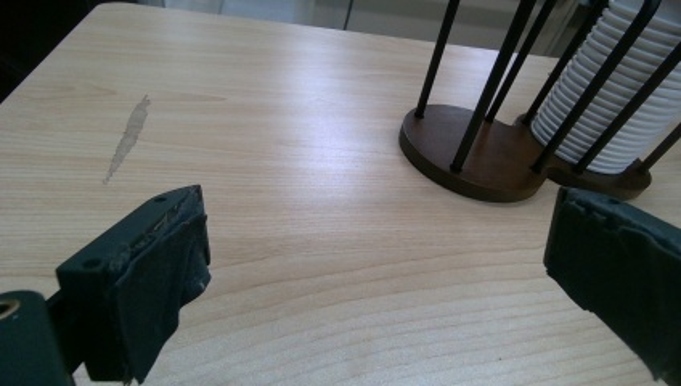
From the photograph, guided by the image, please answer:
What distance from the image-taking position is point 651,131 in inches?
9.20

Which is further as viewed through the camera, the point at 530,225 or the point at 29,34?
the point at 29,34

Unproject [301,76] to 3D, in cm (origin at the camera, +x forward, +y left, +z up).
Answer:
(31.2, 3.5, 10.5)

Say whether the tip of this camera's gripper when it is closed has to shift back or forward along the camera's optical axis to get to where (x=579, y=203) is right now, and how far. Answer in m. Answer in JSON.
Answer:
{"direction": "back", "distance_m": 0.034}

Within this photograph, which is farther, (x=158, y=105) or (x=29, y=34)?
(x=29, y=34)

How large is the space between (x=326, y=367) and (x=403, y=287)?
53 mm

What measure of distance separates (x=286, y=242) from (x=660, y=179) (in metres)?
0.324

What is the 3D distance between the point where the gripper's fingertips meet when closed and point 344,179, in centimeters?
10.3

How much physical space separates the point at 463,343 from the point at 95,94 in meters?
0.269

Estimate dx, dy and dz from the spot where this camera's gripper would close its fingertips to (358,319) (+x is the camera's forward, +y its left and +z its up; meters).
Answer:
(0.034, 0.002, -0.046)

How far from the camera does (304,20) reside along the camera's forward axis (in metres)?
1.472

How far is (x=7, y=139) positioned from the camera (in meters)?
0.188

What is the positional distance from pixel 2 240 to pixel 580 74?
0.339 m

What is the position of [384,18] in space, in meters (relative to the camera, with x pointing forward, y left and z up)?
(1.470, -0.187, 0.740)

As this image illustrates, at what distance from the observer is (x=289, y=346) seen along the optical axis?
13.4cm

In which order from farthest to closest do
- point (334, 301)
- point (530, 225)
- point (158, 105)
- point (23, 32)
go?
point (23, 32) → point (158, 105) → point (530, 225) → point (334, 301)

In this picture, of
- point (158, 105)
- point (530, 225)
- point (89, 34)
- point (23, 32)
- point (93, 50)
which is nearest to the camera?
point (530, 225)

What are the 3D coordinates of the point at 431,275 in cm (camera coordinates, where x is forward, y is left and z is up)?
(17.1, -4.5, -4.0)

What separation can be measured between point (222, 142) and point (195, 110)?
0.141 feet

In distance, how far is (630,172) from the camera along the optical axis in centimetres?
26.4

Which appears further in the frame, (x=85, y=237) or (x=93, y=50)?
(x=93, y=50)

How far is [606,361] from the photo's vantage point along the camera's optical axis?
153mm

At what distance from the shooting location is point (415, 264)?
6.88 inches

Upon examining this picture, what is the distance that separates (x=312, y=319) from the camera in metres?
0.144

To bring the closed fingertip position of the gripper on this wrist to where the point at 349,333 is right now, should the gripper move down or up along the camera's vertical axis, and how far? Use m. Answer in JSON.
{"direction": "down", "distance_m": 0.050}

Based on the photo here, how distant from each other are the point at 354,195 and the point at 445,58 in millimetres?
301

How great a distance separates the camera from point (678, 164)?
1.056ft
